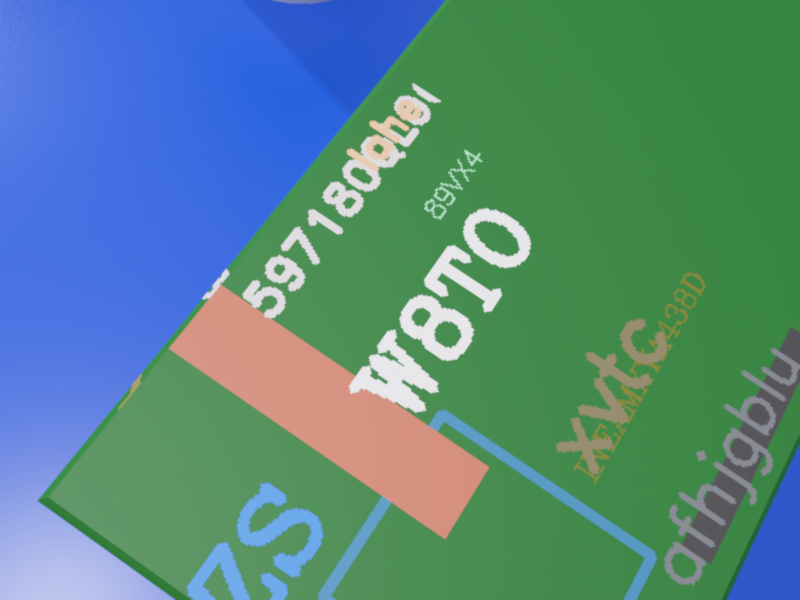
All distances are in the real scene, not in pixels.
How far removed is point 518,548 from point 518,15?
0.061 meters

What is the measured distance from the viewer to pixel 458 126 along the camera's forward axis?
3.93 inches

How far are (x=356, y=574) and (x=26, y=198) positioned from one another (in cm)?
26.9

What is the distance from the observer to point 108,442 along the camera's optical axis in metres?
0.083

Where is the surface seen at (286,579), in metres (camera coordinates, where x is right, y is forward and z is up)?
(-0.010, 0.081, -0.025)

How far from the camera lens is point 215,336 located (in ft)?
0.288

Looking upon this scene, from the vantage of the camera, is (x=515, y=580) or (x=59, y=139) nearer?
(x=515, y=580)

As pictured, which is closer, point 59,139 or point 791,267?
point 791,267

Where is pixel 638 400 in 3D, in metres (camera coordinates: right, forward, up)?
(0.024, 0.092, -0.010)

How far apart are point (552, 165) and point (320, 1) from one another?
11.06 inches

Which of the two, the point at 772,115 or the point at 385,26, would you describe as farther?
the point at 385,26

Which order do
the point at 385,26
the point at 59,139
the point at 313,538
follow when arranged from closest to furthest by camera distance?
1. the point at 313,538
2. the point at 59,139
3. the point at 385,26

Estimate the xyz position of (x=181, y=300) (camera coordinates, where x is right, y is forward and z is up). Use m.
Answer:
(-0.075, 0.308, 0.000)

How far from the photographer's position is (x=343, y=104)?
1.123 ft

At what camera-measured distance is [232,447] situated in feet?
0.277

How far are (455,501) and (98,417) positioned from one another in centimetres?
23.0

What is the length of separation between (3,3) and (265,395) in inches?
12.19

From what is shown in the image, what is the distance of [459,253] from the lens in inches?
3.72

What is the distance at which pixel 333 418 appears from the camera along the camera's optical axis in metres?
0.087

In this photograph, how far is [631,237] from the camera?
0.098m

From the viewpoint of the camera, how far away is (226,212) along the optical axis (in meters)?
0.321

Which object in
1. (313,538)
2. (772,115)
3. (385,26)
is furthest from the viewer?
(385,26)
